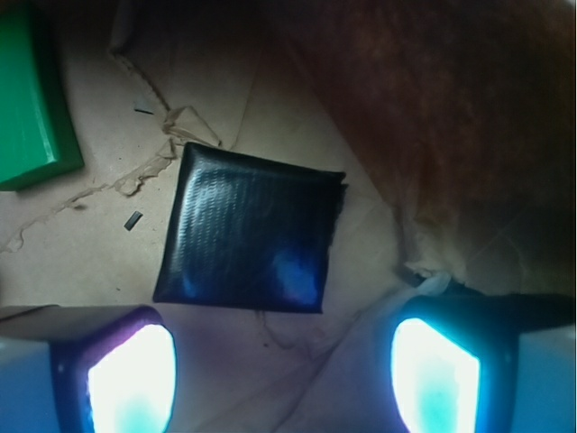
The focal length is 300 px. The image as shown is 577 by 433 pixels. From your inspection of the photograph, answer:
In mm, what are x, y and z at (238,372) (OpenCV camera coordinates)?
(-13, 56, 108)

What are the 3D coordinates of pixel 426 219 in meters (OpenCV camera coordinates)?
(0.058, 0.000, 0.110)

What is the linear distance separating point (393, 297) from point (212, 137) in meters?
0.090

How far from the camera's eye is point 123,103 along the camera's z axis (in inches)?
4.24

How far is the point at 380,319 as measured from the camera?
0.109 m

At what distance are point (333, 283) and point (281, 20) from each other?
104mm

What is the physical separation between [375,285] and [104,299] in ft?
0.327

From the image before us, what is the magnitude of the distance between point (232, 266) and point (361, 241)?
0.171 ft

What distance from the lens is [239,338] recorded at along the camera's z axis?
108 millimetres

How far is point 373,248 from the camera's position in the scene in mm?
114

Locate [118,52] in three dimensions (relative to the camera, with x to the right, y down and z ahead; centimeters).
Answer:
(-5.8, -6.3, 10.6)

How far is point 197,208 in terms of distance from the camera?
9.0 centimetres

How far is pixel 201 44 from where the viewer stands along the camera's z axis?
0.366 ft

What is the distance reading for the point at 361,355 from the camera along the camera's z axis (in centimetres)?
10.8

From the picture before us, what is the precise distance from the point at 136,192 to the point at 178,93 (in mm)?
40

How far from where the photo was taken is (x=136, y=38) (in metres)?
0.108

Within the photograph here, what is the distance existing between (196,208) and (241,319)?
0.045m

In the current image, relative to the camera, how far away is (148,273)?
0.106 meters
